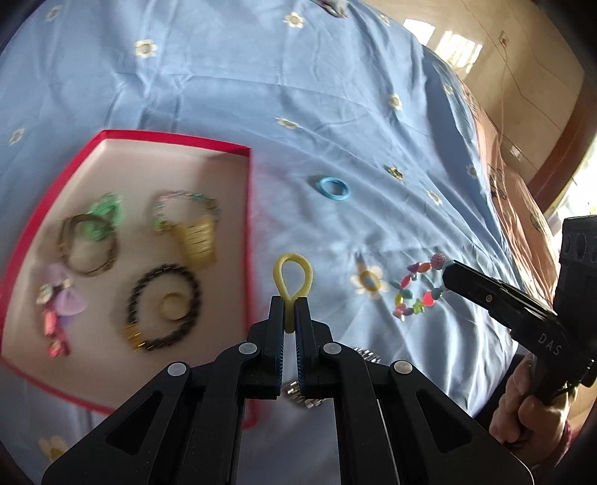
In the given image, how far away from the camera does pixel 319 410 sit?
0.430 feet

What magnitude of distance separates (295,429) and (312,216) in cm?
20.9

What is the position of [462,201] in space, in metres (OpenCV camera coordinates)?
(0.489, -0.123, 0.499)

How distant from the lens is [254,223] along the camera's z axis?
224mm

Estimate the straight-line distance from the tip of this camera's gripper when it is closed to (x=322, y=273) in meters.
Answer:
0.087

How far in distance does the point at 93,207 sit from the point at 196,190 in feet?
0.364

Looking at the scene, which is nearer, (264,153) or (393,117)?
(264,153)

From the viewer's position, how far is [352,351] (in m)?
0.077

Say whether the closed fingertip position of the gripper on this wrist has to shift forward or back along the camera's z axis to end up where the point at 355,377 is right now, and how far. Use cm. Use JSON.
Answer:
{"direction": "back", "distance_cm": 6.7}

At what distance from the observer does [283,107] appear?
38.9cm

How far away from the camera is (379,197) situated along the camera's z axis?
304 millimetres

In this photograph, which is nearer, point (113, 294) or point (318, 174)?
point (113, 294)

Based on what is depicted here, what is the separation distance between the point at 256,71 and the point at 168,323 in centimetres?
46.1

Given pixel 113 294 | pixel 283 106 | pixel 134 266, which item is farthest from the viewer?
pixel 283 106

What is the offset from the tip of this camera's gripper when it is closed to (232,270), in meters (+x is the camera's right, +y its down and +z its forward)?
(-0.045, -0.015, 0.052)

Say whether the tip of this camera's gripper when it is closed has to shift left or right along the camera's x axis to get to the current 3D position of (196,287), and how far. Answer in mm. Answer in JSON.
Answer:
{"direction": "left", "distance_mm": 70}

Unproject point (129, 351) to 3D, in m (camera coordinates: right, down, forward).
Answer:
(-0.107, 0.072, 0.117)

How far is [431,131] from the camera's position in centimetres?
53.3

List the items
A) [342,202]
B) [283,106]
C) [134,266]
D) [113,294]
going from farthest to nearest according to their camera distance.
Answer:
[283,106] > [342,202] > [134,266] > [113,294]

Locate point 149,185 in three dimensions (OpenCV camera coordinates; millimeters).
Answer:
(-148, -64, 207)

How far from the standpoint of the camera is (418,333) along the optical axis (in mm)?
193

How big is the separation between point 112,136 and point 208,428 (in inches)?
12.55

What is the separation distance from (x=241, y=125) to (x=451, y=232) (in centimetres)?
39.5

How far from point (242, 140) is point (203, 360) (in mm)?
270

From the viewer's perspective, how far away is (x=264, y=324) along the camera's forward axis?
0.096m

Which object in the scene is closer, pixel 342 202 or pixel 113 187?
pixel 113 187

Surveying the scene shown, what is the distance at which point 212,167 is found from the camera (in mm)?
253
